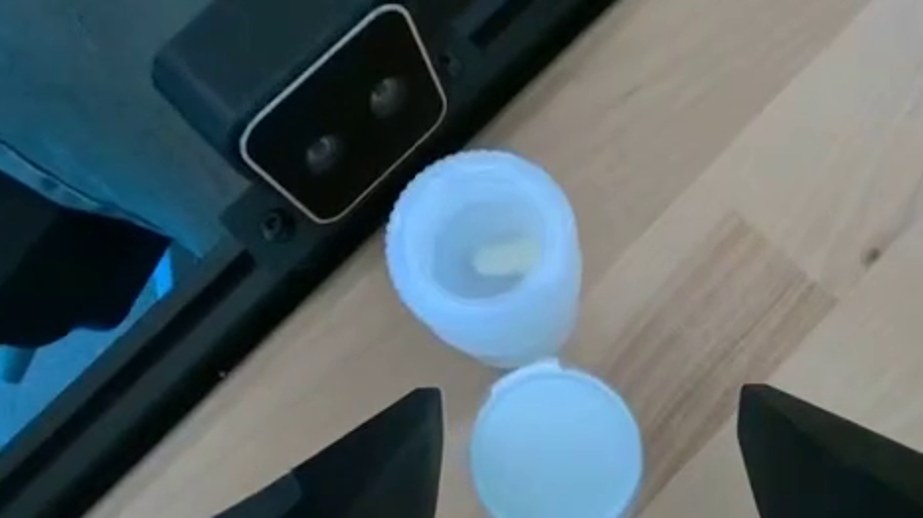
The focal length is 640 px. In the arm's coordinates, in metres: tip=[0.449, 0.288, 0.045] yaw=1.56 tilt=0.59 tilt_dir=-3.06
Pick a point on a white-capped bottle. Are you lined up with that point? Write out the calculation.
White-capped bottle: pixel (556, 449)
Spot straight below the gripper: (604, 415)
Gap right in the image ~ -0.008 m
Gap up in the image ~ -0.006 m
Image right, in the arm's axes = (cos(yaw), sin(yaw)) = (cos(1.56), sin(1.56)) = (0.011, 1.000)
Image up, in the arm's axes = (-sin(yaw), cos(yaw)) = (-1.000, 0.011)
Move = gap right * image right + gap up * image up = -0.008 * (0.011, 1.000) + (-0.006) * (-1.000, 0.011) = (0.006, -0.008) m
Goal = tip + move = (0.449, 0.288) + (0.006, -0.008) = (0.455, 0.280) m
Distance to move = sqrt(0.006**2 + (-0.008)**2) = 0.010 m
Lined up (within 0.02 m)? 0.010 < 0.02, so yes
